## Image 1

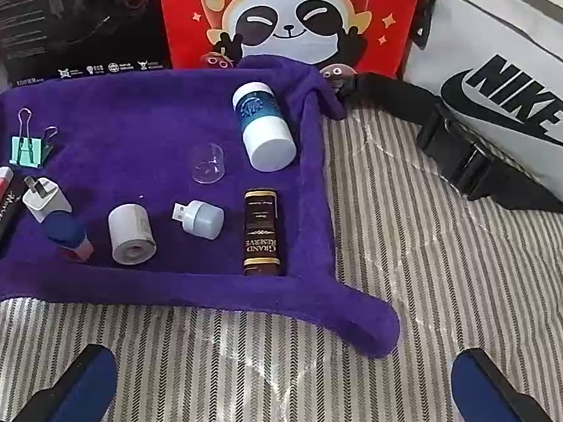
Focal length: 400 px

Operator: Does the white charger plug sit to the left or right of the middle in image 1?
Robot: Left.
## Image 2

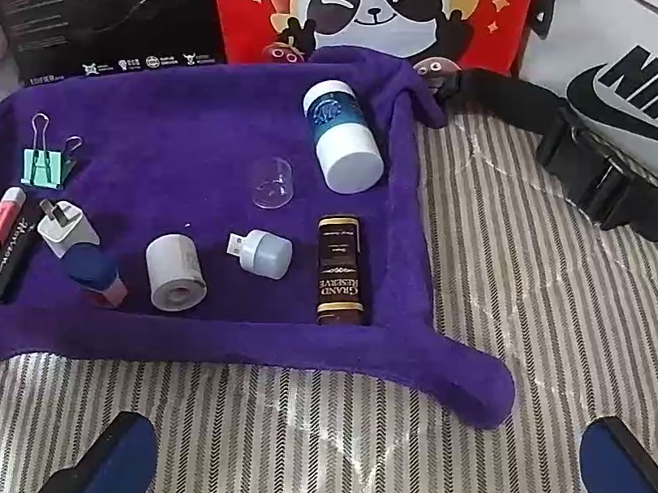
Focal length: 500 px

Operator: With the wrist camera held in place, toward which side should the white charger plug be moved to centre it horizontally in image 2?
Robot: Right.
